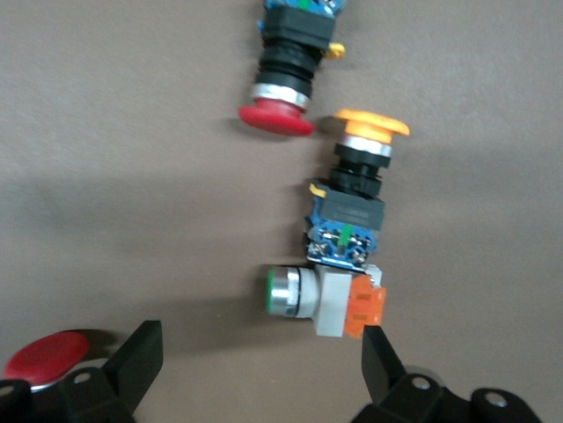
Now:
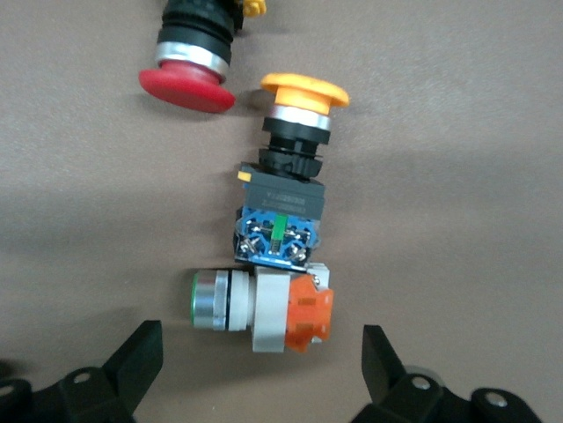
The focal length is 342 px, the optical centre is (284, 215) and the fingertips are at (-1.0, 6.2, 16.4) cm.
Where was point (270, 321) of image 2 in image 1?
[332, 311]
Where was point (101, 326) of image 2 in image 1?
[186, 309]
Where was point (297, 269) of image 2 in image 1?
[357, 269]
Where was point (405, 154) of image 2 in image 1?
[449, 173]
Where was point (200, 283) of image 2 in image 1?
[275, 278]
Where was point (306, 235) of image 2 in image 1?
[366, 242]
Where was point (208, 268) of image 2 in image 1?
[280, 264]
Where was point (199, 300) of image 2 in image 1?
[275, 292]
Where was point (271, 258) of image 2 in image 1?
[336, 260]
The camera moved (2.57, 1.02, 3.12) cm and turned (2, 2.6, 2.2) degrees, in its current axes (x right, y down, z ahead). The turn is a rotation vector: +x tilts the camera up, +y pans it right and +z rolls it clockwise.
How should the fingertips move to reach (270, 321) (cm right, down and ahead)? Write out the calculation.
In image 1: (332, 311)
Lens distortion: small
Corrected for the turn = (332, 311) rotated by (-2, -2.6, -2.2) degrees = (321, 322)
Disparity in x = 321 − 270 = 51 px
Pixels from centre = 321 − 284 = 37 px
Depth = (focal length × move right − pixels from centre × move ahead) ÷ disparity = (342 × 2.57 − 37 × 3.12) ÷ 51 = (878.94 − 115.44) ÷ 51 = 763.5 ÷ 51 = 15.0 cm
Right of the camera = (x − centre x) × depth ÷ focal length = (270 − 284) × 15.0 ÷ 342 = -0.6 cm
Down from the camera = (y − centre y) × depth ÷ focal length = (321 − 215) × 15.0 ÷ 342 = 4.6 cm
Offset = (right, down, depth) − fingertips = (-0.6, 4.6, 15.0) − (-1.0, 6.2, 16.4) = (0.4, -1.6, -1.4) cm
Between the fingers? maybe
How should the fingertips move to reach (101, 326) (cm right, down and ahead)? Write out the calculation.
In image 1: (186, 309)
Lens distortion: small
Corrected for the turn = (186, 309) rotated by (-2, -2.6, -2.2) degrees = (172, 328)
Disparity in x = 172 − 101 = 71 px
Pixels from centre = 172 − 284 = -112 px
Depth = (focal length × move right − pixels from centre × move ahead) ÷ disparity = (342 × 2.57 − (-112) × 3.12) ÷ 71 = (878.94 − (-349.44)) ÷ 71 = 1228.38 ÷ 71 = 17.3 cm
Right of the camera = (x − centre x) × depth ÷ focal length = (101 − 284) × 17.3 ÷ 342 = -9.3 cm
Down from the camera = (y − centre y) × depth ÷ focal length = (326 − 215) × 17.3 ÷ 342 = 5.6 cm
Offset = (right, down, depth) − fingertips = (-9.3, 5.6, 17.3) − (-1.0, 6.2, 16.4) = (-8.3, -0.6, 0.9) cm
Between the fingers? no
